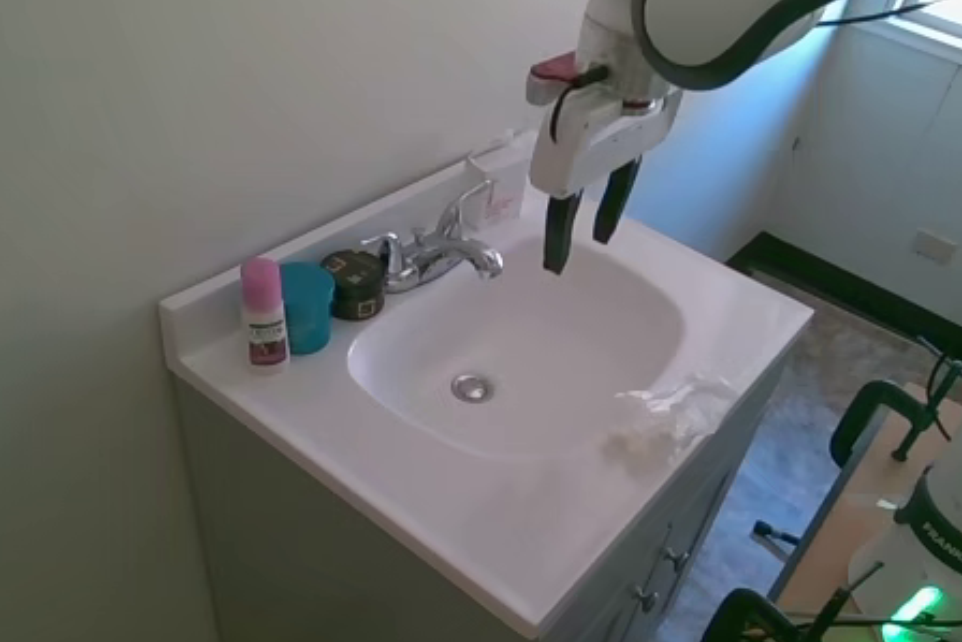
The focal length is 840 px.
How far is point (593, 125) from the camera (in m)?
0.675
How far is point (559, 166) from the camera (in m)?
0.675
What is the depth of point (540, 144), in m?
0.678
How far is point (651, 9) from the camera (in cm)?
55.0
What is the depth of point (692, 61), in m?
0.552
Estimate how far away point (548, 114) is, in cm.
66.7
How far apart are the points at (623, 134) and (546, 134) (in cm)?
9.3
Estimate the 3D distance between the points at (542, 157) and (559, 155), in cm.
1.6
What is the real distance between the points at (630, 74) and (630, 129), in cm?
7.2
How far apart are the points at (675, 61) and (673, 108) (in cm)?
24.0
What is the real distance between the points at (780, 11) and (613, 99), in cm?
18.6
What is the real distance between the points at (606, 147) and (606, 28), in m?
0.093
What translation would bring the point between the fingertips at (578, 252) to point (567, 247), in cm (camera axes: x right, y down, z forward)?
-1.5, 0.5, -5.4
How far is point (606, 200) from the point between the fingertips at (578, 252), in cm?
5.8
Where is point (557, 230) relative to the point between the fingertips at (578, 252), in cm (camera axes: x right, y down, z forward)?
-2.5, -0.9, -6.5
